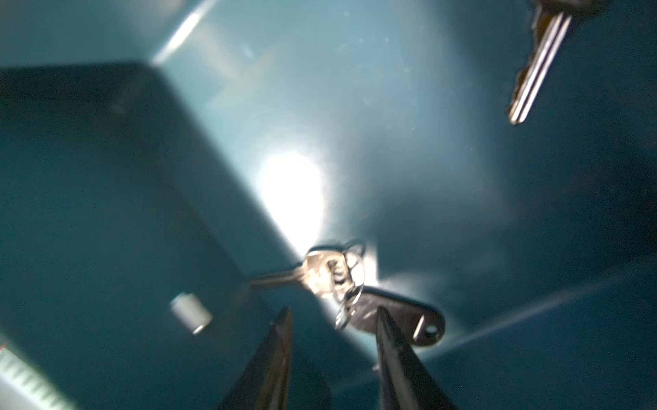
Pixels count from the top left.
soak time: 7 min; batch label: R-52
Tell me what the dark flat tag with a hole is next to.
The dark flat tag is next to a key and a metal ring.

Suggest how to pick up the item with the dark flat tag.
Grip the tag by its edges

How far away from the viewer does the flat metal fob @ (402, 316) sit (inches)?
4.5 inches

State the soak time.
7 minutes

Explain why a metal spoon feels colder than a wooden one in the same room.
Metal conducts heat away from your hand faster than wood does.

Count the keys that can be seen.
There are two keys in view.

